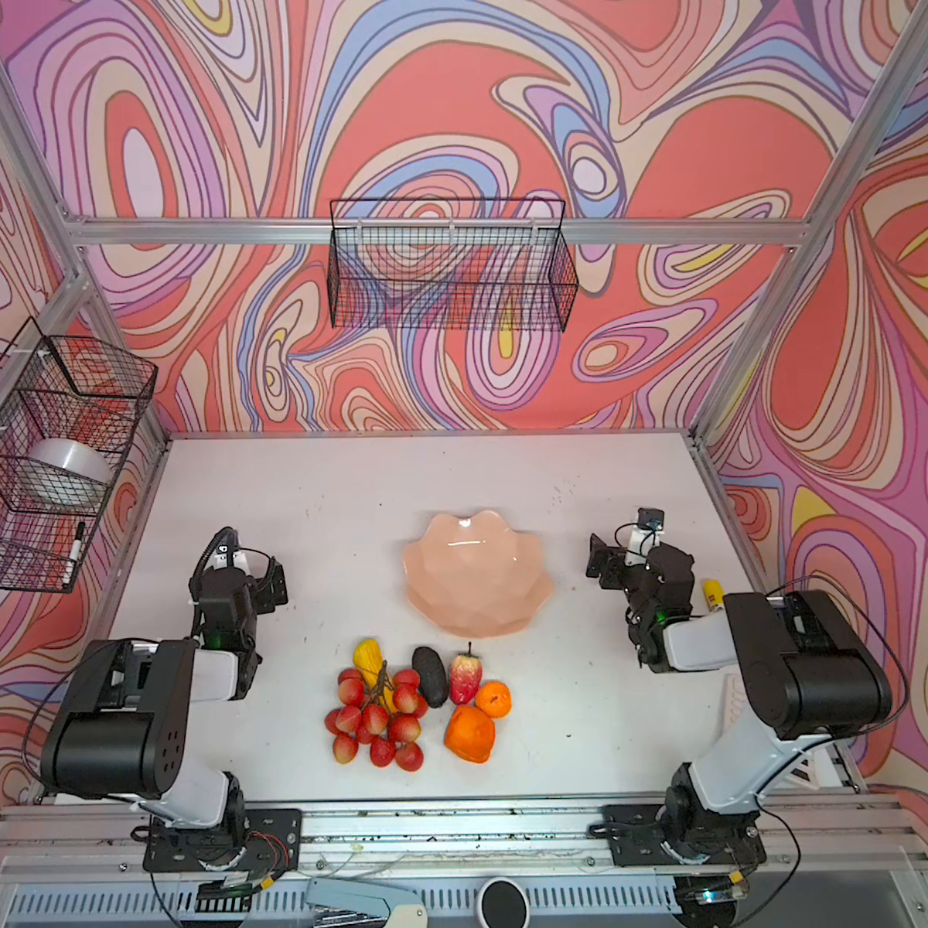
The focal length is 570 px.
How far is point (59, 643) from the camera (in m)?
0.917
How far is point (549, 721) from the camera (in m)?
0.859
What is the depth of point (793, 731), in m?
0.502
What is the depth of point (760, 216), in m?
0.930
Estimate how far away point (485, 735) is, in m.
0.784
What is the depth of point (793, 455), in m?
0.987
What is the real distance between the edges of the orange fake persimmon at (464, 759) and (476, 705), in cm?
7.3
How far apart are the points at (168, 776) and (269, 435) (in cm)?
88.6
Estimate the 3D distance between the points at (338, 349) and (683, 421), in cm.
78.7
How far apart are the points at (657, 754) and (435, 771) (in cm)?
32.2
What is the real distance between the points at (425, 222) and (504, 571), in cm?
60.3
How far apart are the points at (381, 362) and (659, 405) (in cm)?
62.0
